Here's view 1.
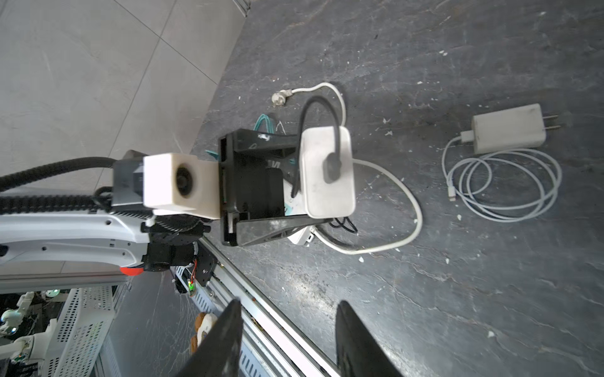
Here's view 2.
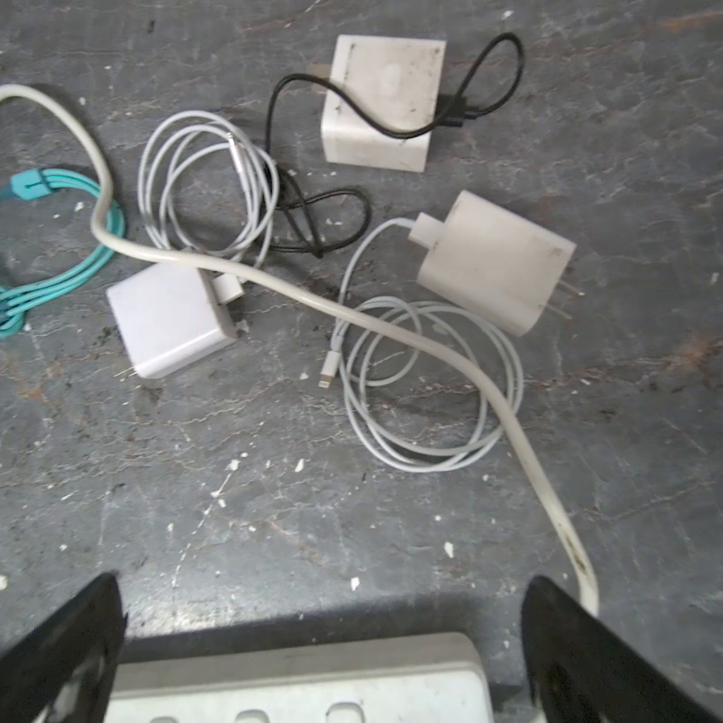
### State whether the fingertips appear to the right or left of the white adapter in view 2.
Left.

